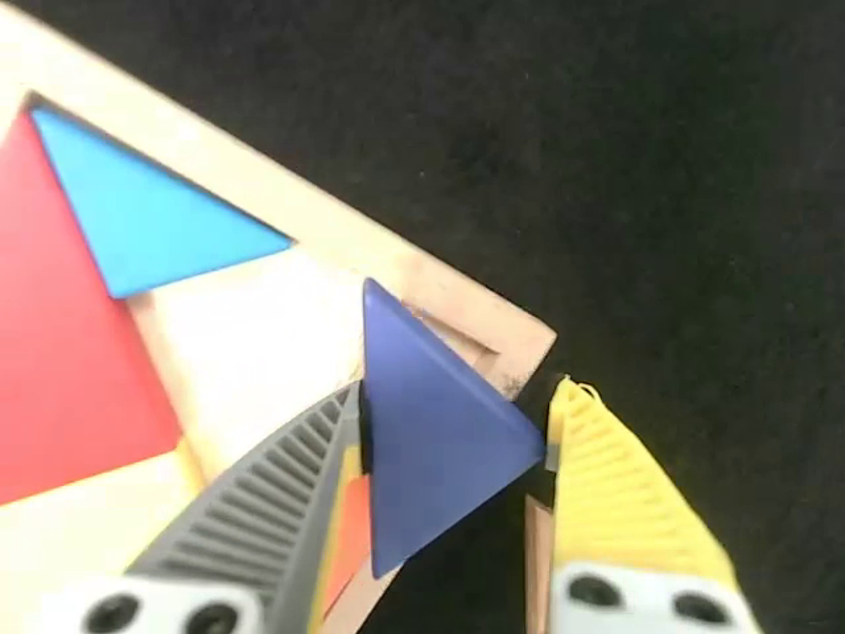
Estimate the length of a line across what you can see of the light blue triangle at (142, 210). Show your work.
Real span ~ 2.5 cm
Opposite edges: (104, 280), (166, 169)
Apparent span = sqrt((166 - 104)**2 + (280 - 169)**2) = 127 px
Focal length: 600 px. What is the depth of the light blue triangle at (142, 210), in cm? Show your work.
Depth = focal length * real span / apparent span = 600 * 2.5 / 127 = 11.8 cm
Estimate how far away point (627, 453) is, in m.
0.104
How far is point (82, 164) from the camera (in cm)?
11.5
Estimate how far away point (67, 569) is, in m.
0.135
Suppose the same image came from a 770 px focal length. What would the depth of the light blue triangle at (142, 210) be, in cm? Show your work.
Depth = focal length * real span / apparent span = 770 * 2.5 / 127 = 15.2 cm
